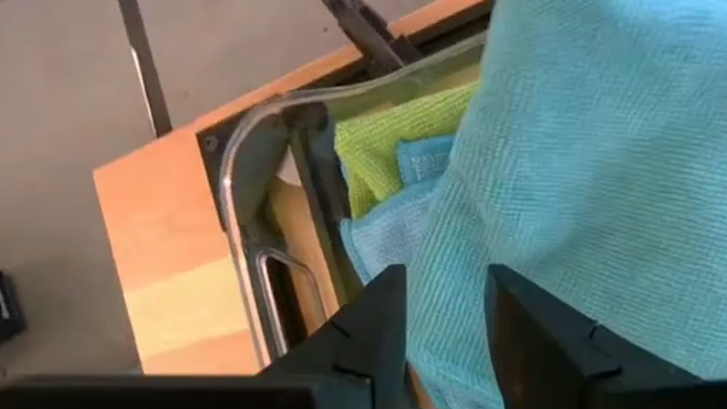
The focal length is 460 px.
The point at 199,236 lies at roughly 12.0in from the camera.
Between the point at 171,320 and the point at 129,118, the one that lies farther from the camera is the point at 129,118.
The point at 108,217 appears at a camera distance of 13.3in.
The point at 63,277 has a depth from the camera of 60.1in.
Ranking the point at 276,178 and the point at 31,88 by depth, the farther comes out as the point at 31,88.
